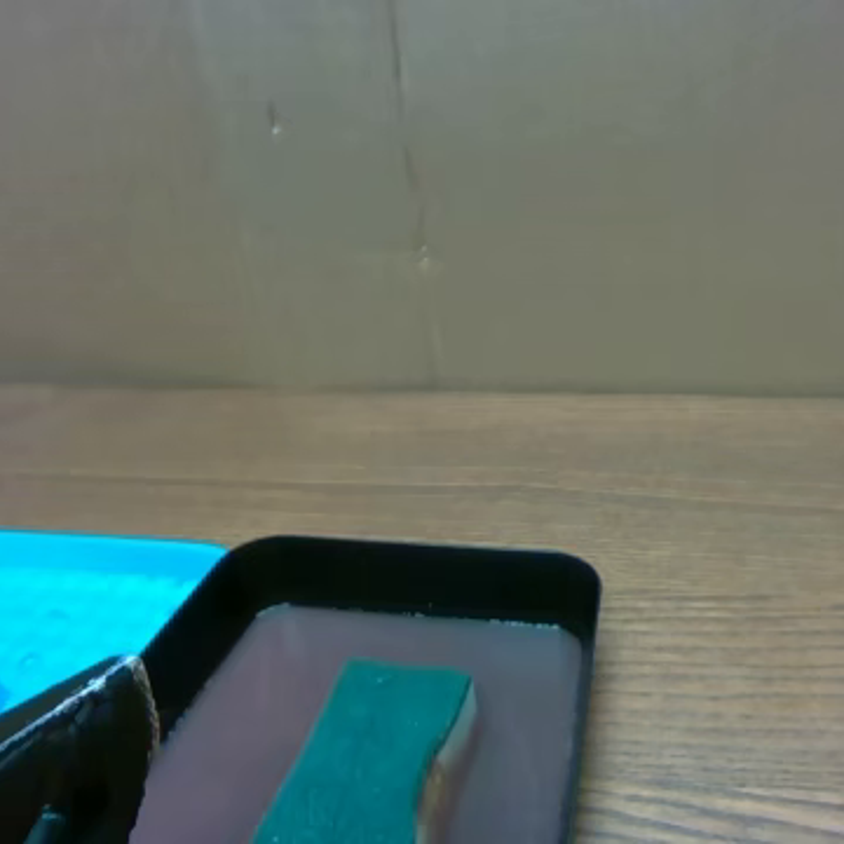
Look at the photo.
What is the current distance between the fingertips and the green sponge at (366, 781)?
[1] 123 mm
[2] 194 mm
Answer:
2
